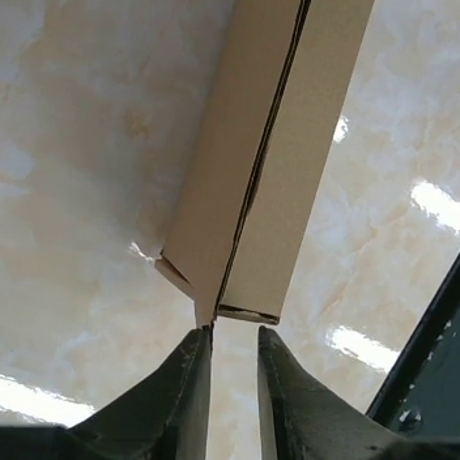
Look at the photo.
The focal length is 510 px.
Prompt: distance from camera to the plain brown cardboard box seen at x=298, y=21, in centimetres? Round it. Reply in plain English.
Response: The camera is 15 cm from the plain brown cardboard box.

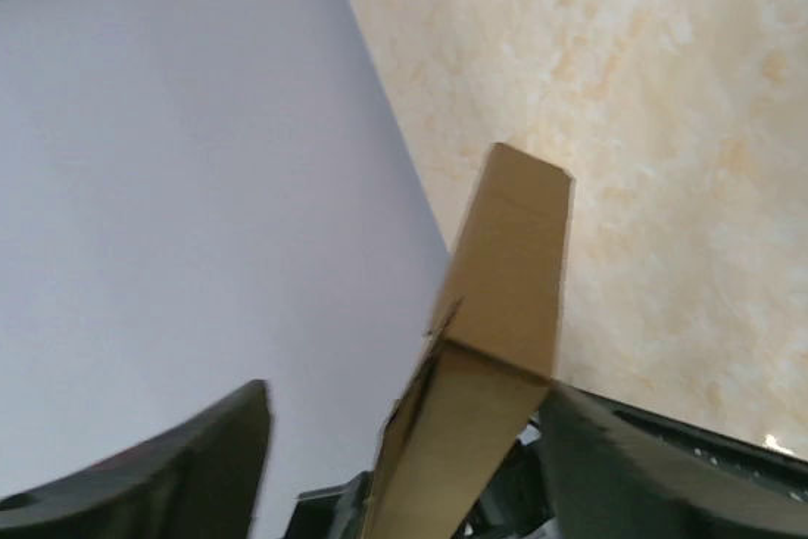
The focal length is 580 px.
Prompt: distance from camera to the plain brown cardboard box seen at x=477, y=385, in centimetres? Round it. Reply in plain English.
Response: The camera is 12 cm from the plain brown cardboard box.

